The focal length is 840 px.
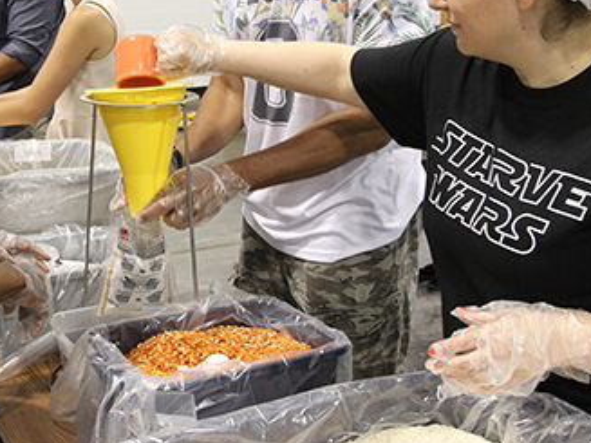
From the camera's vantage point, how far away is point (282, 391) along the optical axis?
4.23ft

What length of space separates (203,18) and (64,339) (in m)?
5.78

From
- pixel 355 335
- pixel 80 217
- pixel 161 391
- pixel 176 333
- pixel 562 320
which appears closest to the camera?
pixel 562 320

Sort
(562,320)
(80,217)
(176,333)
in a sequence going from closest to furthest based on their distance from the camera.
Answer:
1. (562,320)
2. (176,333)
3. (80,217)

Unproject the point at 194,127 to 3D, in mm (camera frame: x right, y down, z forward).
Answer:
(-229, -212, 1873)

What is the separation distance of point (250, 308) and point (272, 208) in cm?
25

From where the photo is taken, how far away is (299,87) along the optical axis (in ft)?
4.87

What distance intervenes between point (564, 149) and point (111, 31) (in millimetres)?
1762

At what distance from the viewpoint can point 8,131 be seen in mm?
3107

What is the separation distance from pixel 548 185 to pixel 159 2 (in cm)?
599

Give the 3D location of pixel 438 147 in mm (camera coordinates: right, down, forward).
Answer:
(209, -110, 1246)

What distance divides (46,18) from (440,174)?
7.26 ft

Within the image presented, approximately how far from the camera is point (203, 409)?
48.1 inches

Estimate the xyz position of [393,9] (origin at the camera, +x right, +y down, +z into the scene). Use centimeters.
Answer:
(18, -40, 157)

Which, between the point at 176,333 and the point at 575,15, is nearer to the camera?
the point at 575,15

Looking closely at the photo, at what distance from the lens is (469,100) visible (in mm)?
1205

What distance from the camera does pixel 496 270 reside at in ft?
3.72

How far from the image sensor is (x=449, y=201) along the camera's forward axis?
3.90 feet

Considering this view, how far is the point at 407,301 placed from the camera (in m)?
1.80

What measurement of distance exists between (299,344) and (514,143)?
0.51 meters

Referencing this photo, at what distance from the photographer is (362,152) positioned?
1583 mm

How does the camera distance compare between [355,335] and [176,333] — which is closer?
[176,333]
